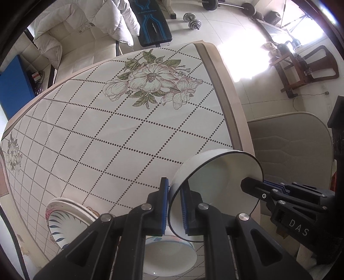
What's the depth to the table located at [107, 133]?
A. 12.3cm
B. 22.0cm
B.
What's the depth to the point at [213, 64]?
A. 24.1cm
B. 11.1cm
A.
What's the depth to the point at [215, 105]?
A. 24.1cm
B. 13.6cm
A.
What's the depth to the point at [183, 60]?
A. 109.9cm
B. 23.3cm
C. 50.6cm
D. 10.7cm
B.
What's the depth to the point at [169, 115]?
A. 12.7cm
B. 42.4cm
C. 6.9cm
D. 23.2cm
D.
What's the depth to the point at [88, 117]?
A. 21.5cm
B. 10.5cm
A.
